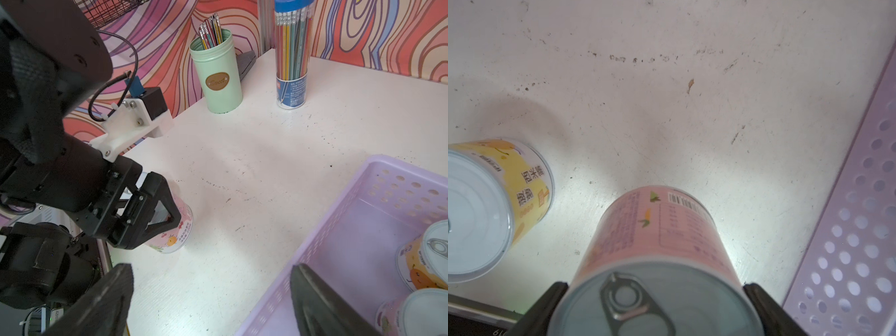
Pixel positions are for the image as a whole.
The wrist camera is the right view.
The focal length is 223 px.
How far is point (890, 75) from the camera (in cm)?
18.3
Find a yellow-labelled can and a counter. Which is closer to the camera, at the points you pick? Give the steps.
Yellow-labelled can: at (449, 209), depth: about 12.3 cm
Counter: at (646, 78), depth: about 17.5 cm
Depths: 12.3 < 17.5
Closer to the camera: yellow-labelled can
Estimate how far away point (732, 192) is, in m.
0.20
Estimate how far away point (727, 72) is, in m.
0.18
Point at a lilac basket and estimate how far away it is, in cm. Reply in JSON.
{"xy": [873, 195], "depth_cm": 16.7}
